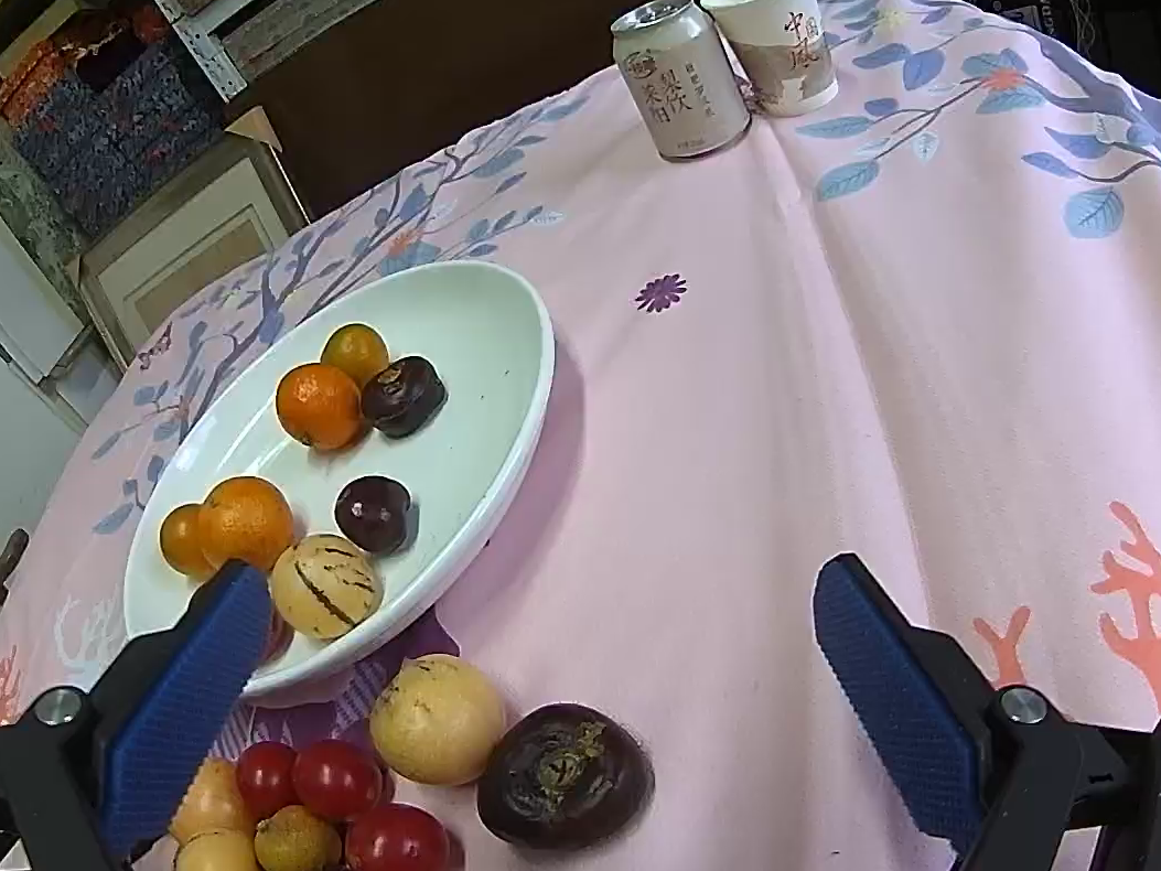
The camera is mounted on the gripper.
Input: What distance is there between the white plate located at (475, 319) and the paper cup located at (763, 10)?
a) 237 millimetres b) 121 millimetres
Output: a
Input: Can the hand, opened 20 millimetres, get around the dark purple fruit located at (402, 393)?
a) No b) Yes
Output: a
